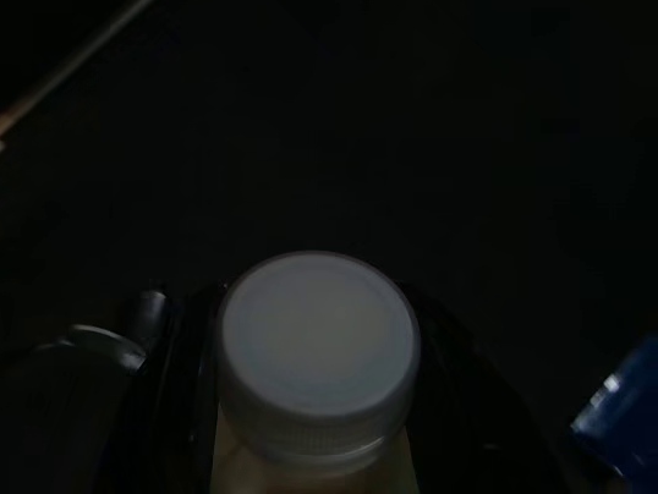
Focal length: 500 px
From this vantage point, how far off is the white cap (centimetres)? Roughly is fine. The camera is 8 cm from the white cap.
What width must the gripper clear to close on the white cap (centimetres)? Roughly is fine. It measures about 3 cm.
